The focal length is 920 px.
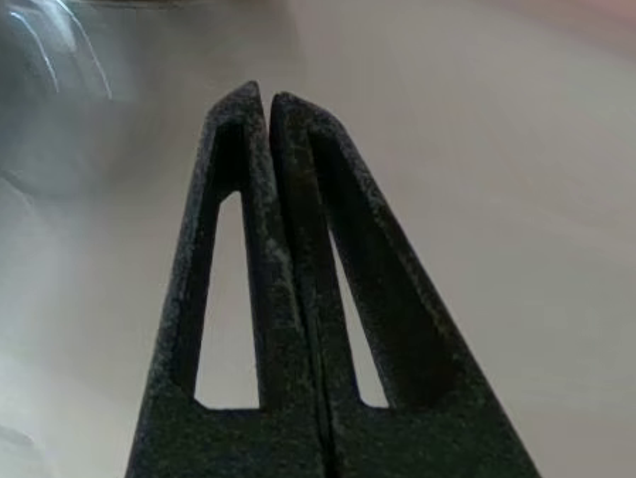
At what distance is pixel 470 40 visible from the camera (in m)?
0.251

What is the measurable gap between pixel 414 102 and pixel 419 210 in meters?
0.040

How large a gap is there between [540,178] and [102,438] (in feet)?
0.495

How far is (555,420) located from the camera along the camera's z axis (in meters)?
0.279

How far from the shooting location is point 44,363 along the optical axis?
249 millimetres

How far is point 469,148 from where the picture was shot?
0.286 metres

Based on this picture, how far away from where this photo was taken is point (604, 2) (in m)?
0.247

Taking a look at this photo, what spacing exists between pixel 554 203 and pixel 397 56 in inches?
2.90

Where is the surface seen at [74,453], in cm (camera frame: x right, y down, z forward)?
(-6.7, 5.8, 24.8)

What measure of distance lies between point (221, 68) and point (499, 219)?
101mm

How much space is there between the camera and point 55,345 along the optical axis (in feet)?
0.825

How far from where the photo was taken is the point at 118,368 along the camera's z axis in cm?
25.4

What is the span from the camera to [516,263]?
30.0cm

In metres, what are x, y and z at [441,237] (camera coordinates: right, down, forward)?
(0.038, -0.001, 0.297)

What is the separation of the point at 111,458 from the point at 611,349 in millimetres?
154

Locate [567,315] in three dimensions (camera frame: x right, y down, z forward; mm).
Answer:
(76, 23, 295)

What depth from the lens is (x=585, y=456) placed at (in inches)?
10.88
